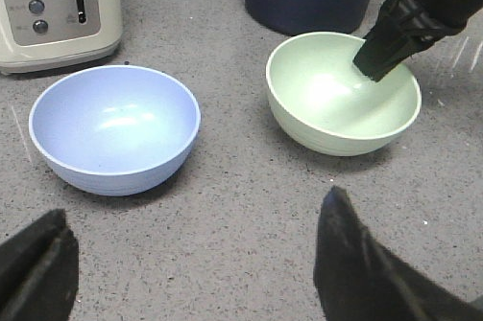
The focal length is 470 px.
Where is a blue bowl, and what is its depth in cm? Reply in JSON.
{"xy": [113, 128], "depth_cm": 42.9}
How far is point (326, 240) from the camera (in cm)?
11.4
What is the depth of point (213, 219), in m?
0.377
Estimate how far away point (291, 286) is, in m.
0.339
